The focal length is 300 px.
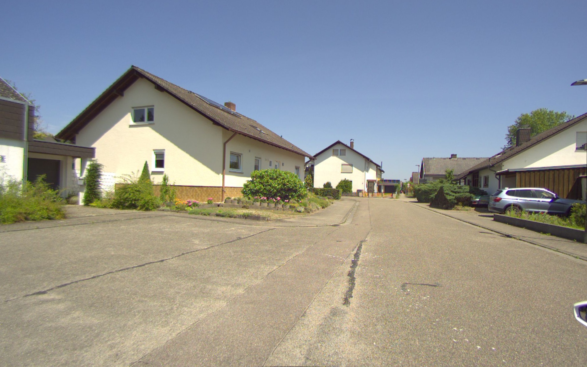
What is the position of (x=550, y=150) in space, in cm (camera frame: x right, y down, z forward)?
(1817, -243, 2151)

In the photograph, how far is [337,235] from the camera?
867 cm

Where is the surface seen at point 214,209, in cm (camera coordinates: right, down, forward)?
(-358, 98, 1328)

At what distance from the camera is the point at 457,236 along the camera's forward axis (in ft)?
29.2

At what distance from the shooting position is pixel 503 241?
8.54 meters

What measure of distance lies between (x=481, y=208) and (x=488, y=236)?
46.4 ft

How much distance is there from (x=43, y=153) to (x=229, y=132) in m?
9.66

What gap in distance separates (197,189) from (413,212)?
12558 mm

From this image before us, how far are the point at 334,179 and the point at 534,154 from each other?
34103mm

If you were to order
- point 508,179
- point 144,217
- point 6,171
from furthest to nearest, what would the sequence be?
point 508,179
point 6,171
point 144,217

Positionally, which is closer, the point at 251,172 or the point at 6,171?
the point at 6,171

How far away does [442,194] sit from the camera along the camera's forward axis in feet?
83.0

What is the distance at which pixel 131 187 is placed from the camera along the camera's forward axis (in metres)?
14.4

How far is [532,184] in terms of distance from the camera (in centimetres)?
1896

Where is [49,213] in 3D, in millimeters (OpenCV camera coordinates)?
(-8077, 893, 9893)

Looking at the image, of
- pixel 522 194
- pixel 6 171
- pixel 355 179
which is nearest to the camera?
pixel 6 171

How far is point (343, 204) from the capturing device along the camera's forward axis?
23.0 metres

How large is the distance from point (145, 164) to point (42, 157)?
4861 millimetres

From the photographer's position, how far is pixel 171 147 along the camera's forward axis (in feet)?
59.0

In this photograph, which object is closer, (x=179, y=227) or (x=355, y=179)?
(x=179, y=227)

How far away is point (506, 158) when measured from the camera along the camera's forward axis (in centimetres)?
2242

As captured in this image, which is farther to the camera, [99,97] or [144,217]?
[99,97]

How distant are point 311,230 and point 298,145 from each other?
2127 centimetres
